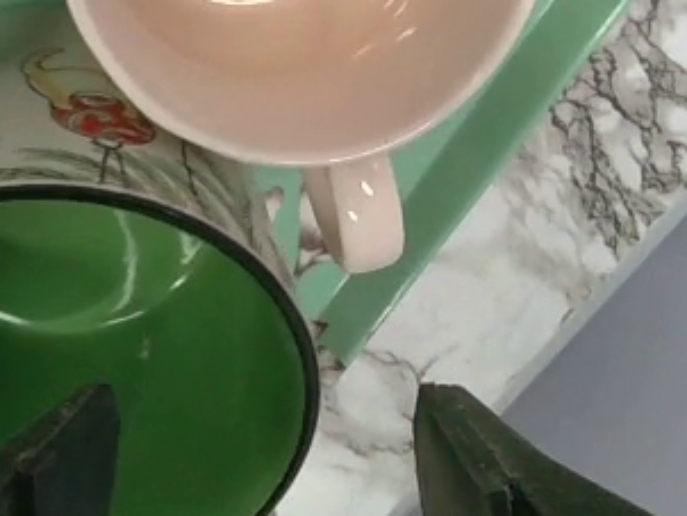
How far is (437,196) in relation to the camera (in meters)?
0.28

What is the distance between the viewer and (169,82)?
0.17 m

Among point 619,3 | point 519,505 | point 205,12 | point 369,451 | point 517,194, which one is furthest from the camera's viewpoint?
point 369,451

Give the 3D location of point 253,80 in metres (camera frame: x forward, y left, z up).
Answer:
(0.190, 0.019, 0.037)

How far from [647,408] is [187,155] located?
0.23 metres

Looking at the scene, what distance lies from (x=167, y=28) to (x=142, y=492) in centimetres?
10.7

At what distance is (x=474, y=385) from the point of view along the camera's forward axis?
13.53 inches

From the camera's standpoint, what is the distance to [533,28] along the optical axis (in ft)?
0.89

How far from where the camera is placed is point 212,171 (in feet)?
0.57

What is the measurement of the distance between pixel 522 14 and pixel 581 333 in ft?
0.72

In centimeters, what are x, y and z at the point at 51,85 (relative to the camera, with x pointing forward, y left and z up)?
(17.6, 5.8, 3.4)

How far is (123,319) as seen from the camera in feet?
0.78

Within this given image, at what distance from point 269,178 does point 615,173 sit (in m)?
0.12

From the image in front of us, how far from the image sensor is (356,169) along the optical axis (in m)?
0.19

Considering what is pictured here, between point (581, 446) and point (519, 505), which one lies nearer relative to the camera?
point (519, 505)

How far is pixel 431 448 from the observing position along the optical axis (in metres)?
0.13

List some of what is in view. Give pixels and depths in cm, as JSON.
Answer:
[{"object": "green cup", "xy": [30, 371], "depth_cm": 22.7}]

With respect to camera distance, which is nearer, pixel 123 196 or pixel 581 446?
pixel 123 196
